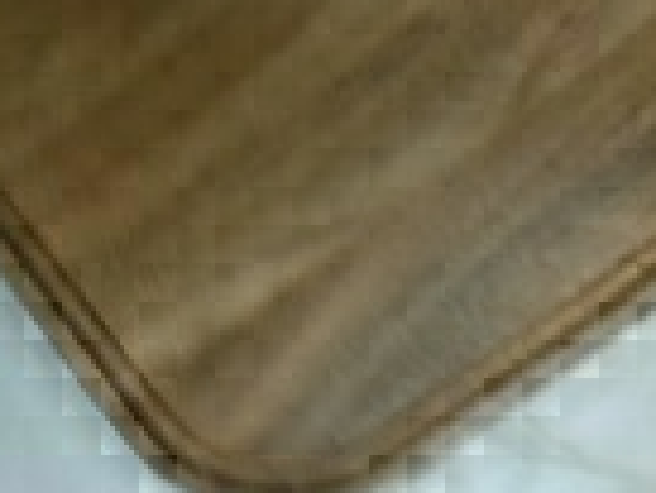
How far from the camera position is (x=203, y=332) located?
42.1 centimetres

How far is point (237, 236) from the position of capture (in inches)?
16.64

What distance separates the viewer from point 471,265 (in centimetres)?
42.2

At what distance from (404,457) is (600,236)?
0.270 ft

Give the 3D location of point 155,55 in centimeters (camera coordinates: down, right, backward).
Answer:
(-5.6, -5.0, -42.7)

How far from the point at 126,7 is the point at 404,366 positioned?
13.1cm

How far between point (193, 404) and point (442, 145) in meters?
0.102

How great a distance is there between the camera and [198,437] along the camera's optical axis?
16.47 inches

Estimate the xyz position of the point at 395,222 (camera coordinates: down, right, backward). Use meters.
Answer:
(-0.007, 0.019, -0.422)

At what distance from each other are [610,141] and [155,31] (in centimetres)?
13.3

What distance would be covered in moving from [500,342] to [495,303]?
0.035ft

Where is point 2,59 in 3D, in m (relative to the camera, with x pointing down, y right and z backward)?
(-0.055, -0.096, -0.429)

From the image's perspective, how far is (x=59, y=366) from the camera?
0.436 m

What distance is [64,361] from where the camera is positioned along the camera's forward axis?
43.6 cm

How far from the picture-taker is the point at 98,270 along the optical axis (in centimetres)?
42.3

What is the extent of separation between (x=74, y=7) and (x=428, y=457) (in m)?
0.165

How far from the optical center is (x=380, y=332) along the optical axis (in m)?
0.421

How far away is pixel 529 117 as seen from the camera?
0.424 meters
